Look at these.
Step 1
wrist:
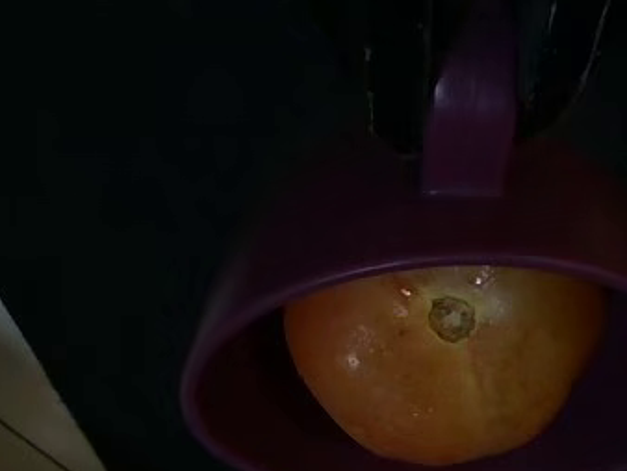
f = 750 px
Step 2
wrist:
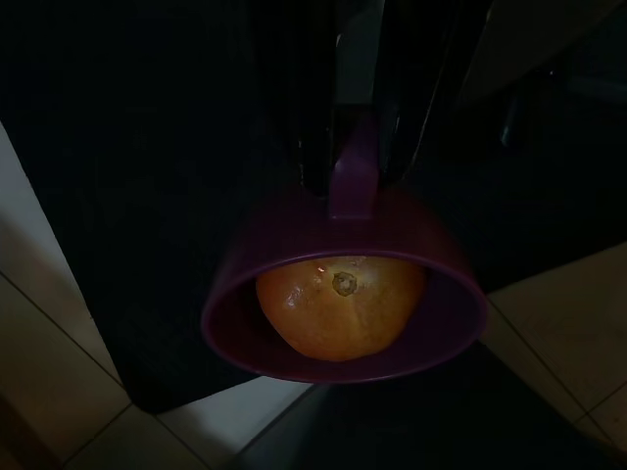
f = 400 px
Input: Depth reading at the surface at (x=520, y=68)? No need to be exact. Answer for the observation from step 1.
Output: 3 inches.
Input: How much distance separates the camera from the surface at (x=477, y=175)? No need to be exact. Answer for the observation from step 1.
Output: 3 inches.
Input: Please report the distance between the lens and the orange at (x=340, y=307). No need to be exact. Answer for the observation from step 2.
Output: 5 inches.
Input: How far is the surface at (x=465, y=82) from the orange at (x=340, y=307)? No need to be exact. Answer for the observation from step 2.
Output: 3 inches.
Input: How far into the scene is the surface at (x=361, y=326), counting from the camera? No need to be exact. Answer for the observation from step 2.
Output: 5 inches.
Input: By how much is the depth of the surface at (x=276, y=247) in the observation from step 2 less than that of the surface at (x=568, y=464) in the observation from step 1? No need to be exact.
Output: 2 inches.
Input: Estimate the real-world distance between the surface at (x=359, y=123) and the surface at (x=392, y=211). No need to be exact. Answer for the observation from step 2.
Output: 1 inch.
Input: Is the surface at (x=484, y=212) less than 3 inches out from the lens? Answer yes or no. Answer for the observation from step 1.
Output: No.
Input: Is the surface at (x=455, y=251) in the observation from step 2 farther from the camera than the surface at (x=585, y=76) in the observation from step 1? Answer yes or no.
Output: Yes.
